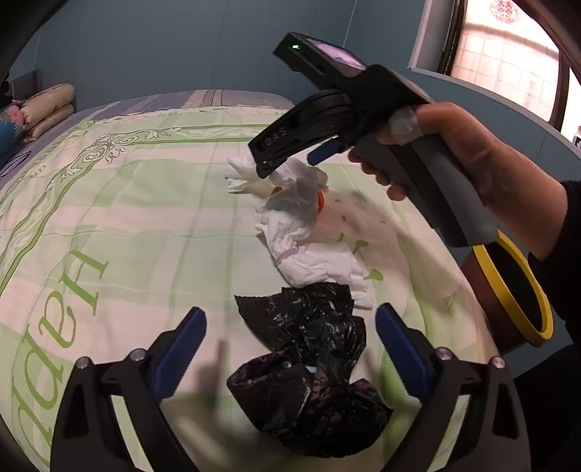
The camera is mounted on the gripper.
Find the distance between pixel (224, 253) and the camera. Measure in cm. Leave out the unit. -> 19.5
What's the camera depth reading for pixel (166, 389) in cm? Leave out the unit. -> 6.2
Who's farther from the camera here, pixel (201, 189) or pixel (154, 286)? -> pixel (201, 189)
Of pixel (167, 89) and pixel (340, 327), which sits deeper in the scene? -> pixel (167, 89)
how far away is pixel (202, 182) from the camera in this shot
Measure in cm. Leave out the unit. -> 27.9
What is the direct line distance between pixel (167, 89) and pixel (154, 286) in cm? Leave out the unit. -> 167.3
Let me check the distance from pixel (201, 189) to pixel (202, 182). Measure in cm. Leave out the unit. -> 1.9
